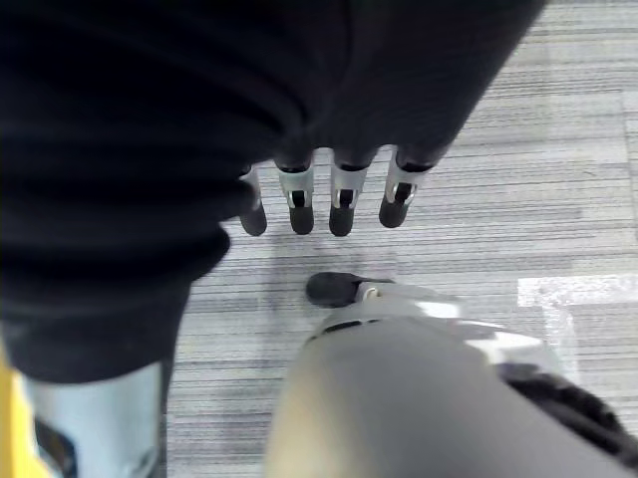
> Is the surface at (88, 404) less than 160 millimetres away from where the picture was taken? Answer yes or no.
yes
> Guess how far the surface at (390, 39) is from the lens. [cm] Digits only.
5.8
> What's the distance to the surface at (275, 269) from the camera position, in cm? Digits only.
57.6
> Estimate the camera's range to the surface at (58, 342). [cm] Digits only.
6.2
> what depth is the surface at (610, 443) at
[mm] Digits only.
105
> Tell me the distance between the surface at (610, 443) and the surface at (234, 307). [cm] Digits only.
52.4
